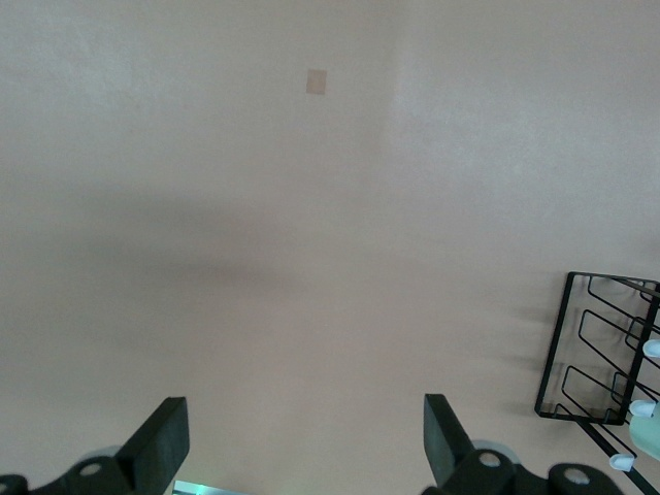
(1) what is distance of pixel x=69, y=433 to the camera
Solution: 63 centimetres.
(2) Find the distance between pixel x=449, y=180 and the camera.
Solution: 53 centimetres.
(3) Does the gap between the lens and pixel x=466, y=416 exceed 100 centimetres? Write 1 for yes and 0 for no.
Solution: 0
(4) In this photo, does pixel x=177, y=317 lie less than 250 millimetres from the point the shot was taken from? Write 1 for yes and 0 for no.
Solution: 0
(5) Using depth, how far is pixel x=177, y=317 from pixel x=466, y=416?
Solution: 46 centimetres.
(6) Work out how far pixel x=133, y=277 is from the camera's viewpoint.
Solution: 57 centimetres.
